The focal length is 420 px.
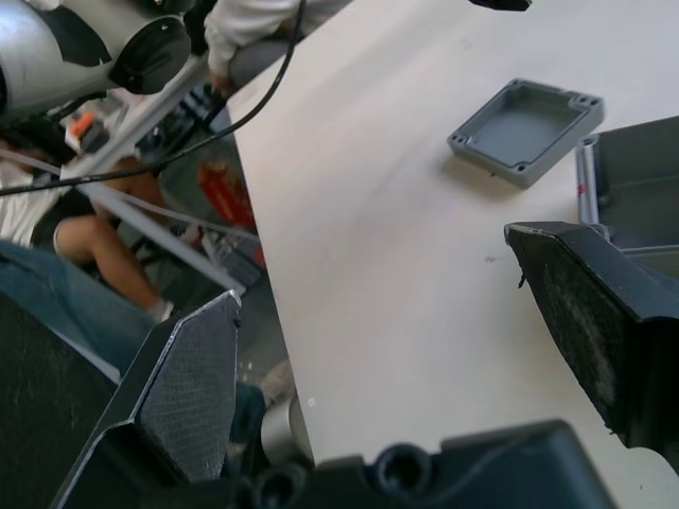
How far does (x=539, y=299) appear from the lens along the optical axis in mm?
93

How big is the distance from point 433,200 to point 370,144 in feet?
0.36

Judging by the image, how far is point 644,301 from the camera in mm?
62

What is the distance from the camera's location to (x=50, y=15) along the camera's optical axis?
0.26m

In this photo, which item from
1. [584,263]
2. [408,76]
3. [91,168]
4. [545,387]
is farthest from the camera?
[91,168]

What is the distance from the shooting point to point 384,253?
0.28m

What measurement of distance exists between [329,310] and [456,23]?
35.6 cm

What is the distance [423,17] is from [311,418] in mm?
465

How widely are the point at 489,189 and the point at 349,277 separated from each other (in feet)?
0.35

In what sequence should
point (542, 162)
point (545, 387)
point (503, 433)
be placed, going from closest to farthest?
point (503, 433) < point (545, 387) < point (542, 162)

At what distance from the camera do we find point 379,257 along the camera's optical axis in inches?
10.99

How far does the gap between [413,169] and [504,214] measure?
91 millimetres

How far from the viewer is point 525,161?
26.0 centimetres

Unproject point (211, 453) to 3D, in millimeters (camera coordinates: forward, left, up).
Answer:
(78, 24, -38)

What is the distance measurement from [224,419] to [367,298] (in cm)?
17.9

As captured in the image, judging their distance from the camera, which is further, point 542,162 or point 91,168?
point 91,168

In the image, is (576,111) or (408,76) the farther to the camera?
(408,76)

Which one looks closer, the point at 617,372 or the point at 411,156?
the point at 617,372

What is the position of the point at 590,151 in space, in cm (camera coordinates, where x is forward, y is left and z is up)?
(21.2, -12.8, 5.2)

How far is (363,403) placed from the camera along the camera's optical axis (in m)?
0.21

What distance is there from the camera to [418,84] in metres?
0.40

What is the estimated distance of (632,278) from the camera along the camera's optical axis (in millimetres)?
66

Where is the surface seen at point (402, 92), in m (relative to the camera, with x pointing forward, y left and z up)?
(0.400, -0.060, 0.154)
